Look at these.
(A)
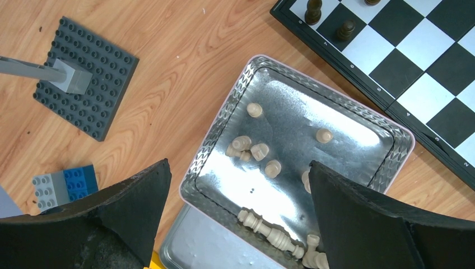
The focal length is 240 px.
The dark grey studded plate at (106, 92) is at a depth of 32 centimeters.
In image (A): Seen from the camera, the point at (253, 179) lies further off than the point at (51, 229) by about 23 centimeters.
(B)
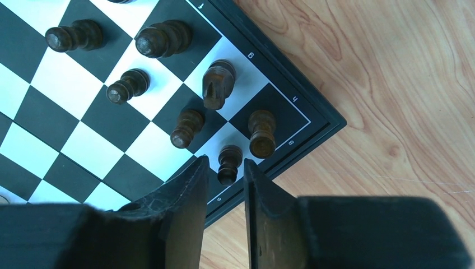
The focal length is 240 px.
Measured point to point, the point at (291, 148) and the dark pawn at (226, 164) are 4 centimeters apart.
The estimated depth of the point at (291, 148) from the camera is 16 centimeters.
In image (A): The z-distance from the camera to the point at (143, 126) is 33 centimeters.
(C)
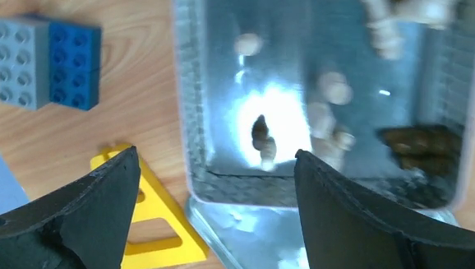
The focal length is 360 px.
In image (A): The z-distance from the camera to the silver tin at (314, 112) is 27 centimeters.
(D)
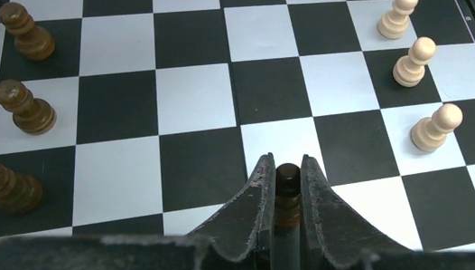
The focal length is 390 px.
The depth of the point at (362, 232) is 8 centimeters.
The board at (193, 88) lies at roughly 19 centimeters from the camera.
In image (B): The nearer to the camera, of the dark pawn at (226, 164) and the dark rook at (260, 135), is the dark rook.
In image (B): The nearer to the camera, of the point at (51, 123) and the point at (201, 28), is the point at (201, 28).
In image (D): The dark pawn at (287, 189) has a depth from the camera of 14 centimeters.
